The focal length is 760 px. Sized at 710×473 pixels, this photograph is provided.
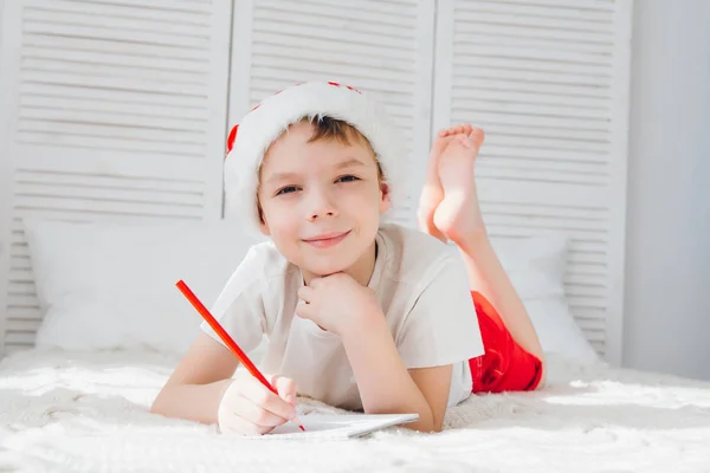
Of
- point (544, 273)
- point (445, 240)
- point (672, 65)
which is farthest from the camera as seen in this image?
point (672, 65)

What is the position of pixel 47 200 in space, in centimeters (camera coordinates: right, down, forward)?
(-92, -11, 227)

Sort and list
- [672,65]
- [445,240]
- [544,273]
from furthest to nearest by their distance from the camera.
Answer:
1. [672,65]
2. [544,273]
3. [445,240]

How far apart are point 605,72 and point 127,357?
1.83 meters

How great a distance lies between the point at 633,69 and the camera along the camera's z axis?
2693 mm

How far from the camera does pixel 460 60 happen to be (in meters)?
2.54

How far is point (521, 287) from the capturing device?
7.23 feet

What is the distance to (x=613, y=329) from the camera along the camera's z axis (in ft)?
8.38

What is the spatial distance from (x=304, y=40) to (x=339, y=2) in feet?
0.55

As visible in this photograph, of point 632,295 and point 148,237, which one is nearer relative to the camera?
point 148,237

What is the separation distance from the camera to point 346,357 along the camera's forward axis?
1143mm

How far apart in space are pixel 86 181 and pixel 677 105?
2.00 metres

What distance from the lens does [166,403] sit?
3.40ft

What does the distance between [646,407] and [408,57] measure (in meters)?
1.58

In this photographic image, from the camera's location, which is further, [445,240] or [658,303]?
[658,303]

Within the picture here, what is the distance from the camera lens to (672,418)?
1.07 meters

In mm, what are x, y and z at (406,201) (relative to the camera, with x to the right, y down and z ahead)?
(168, -114, 2484)

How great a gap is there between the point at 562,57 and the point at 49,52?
166 cm

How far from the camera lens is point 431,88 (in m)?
2.53

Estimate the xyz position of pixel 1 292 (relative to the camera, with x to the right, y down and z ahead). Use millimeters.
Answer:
(-1036, 165, 2234)

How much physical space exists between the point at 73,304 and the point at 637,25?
6.88 feet

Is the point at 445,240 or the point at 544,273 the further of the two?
the point at 544,273

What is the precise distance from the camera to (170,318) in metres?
1.95
